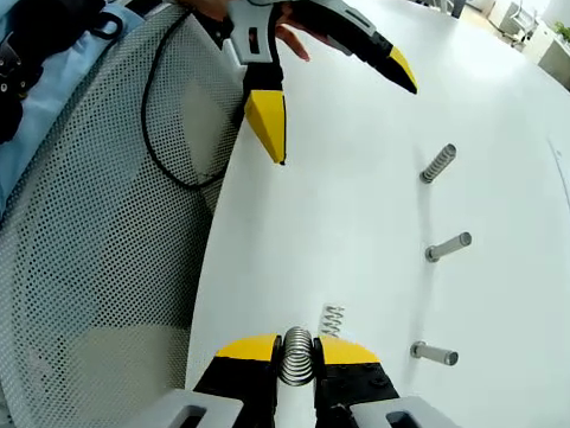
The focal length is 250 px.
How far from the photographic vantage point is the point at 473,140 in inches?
10.46

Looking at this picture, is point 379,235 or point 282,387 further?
point 379,235

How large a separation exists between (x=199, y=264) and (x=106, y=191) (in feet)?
0.421

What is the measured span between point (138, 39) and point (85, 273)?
21.4 cm

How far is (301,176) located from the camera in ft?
0.810

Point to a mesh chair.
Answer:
[103, 257]

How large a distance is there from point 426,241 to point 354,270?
81 mm

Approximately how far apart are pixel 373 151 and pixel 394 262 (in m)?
0.122

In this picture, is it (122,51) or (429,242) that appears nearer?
(122,51)

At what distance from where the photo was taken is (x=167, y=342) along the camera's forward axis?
206 millimetres

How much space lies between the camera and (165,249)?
0.224 meters

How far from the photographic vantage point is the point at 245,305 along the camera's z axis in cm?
20.5

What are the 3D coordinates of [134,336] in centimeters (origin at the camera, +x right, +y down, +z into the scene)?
(-13.9, 11.1, 18.1)

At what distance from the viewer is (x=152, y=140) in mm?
207

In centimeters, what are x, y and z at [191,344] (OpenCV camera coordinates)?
(-8.4, 11.6, 19.2)

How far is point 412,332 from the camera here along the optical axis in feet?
0.626

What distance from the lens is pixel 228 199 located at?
0.784 ft

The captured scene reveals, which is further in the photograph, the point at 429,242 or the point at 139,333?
the point at 429,242
